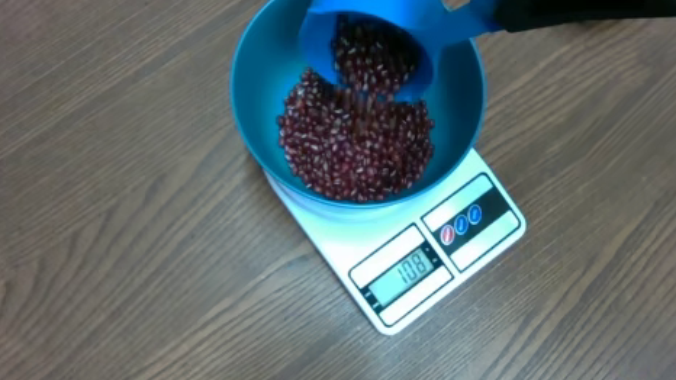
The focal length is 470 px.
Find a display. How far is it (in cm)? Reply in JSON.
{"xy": [414, 267], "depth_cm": 37.6}
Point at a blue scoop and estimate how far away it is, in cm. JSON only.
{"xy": [469, 22], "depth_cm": 23.0}
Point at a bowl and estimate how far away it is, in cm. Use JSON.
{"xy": [269, 63], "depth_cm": 33.8}
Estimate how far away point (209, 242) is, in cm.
38.5
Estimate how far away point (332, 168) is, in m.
0.344
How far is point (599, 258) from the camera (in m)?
0.405
